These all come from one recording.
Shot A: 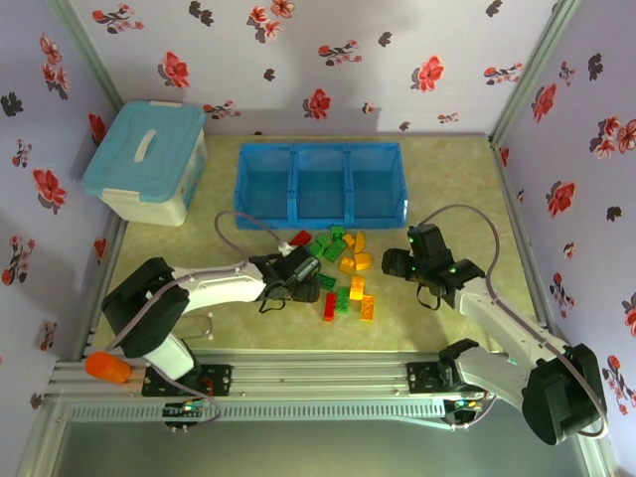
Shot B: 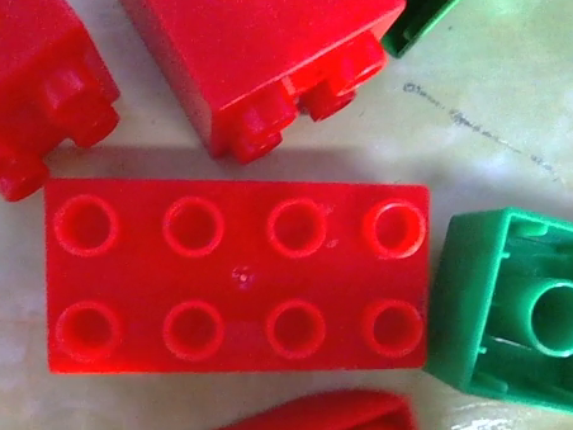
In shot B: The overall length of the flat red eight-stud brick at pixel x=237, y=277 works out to 6.1 cm.
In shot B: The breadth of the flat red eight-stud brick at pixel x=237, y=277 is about 3.0 cm.
